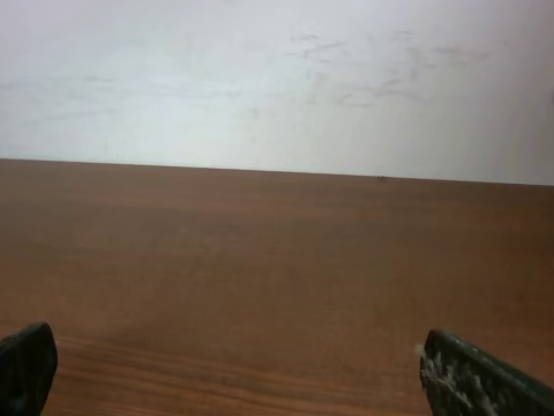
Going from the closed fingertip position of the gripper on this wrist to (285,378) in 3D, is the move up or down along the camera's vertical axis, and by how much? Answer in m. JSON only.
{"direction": "down", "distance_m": 0.095}

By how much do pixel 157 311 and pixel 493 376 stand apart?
0.313 meters

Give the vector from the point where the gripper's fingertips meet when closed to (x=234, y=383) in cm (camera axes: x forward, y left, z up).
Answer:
(18.6, 2.3, -9.7)

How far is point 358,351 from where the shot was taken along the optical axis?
313mm

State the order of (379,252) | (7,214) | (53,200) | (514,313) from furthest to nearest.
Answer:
(53,200), (7,214), (379,252), (514,313)

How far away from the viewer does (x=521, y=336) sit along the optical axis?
13.29 inches

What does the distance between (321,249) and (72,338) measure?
0.272 meters

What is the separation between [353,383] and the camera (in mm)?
287

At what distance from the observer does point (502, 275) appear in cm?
41.1

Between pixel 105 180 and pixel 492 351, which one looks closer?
pixel 492 351

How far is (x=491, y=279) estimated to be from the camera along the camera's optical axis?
40.6 cm

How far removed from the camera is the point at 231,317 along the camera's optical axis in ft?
1.115

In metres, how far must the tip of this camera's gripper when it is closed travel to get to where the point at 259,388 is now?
0.209

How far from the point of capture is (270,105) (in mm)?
586

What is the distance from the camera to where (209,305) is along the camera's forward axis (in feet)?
1.149

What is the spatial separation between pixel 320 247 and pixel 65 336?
0.277 m

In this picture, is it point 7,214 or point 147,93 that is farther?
point 147,93

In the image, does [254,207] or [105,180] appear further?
[105,180]

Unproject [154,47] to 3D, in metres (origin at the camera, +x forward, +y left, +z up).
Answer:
(0.554, 0.188, 0.244)

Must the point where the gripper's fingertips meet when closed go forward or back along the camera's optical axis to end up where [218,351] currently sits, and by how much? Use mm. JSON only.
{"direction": "forward", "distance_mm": 211}

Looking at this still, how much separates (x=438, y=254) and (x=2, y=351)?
44.0cm

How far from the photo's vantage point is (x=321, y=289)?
0.378m

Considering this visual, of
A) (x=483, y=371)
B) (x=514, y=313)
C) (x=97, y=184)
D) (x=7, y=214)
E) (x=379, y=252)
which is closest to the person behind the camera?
(x=483, y=371)

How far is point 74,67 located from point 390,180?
21.24 inches

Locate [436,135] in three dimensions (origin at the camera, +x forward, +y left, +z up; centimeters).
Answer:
(59.1, -24.0, 10.9)

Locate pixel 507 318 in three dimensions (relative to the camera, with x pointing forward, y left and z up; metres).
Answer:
(0.356, -0.206, -0.099)

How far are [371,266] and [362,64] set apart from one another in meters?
0.300
